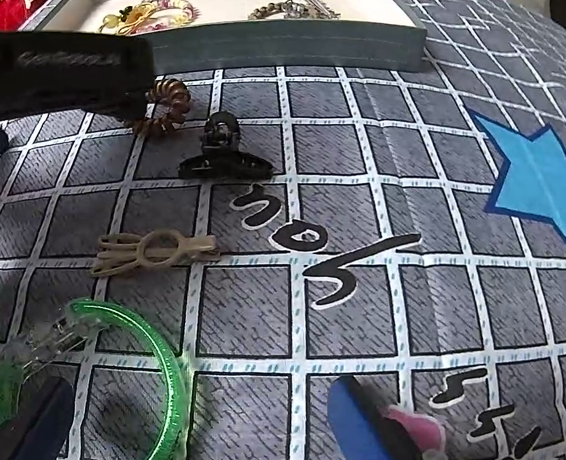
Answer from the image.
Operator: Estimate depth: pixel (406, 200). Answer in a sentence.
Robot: From the viewpoint of this photo, pixel (406, 200) is 17.2cm away.
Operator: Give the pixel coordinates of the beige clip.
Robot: (154, 251)
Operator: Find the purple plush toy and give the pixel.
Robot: I can't spot any purple plush toy.
